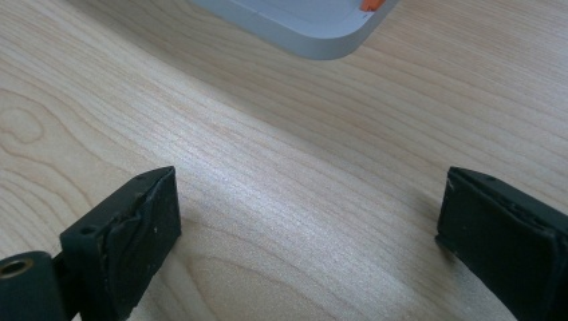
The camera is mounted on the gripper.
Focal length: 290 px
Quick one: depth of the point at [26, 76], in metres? 0.131 metres
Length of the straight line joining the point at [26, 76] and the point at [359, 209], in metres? 0.156 metres
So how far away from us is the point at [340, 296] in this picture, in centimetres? 8.8 centimetres
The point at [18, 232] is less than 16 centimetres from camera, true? Yes
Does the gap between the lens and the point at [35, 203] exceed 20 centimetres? No
